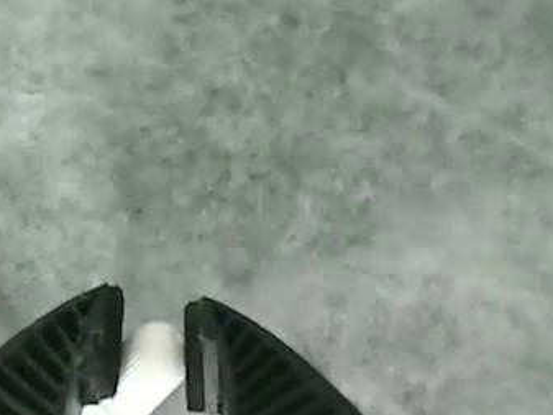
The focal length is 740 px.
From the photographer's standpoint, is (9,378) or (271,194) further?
(271,194)

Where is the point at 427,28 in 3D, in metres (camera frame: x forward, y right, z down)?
(0.121, 0.024, -0.029)

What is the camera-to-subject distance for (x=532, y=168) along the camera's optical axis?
0.421 ft

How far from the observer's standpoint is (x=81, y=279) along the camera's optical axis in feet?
0.44

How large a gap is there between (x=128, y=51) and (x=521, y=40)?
6.3cm

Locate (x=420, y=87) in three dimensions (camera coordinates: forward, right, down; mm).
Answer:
(124, 24, -20)

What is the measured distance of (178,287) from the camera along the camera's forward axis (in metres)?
0.14

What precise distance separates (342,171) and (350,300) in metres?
0.03

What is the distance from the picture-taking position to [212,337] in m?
0.12

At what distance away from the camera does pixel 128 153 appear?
12.7 centimetres

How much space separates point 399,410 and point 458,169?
4.8cm

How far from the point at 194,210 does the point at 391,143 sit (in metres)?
0.04

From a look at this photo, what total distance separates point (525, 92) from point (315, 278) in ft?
0.15

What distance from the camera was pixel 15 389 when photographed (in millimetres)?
101

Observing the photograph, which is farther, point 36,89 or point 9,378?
point 36,89

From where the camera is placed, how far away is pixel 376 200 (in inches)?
5.12

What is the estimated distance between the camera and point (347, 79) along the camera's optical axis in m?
0.12

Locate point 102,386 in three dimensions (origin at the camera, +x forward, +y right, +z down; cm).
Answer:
(11.2, -2.7, 2.7)

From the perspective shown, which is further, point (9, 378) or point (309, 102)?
point (309, 102)

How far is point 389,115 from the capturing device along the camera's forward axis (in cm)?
12.5
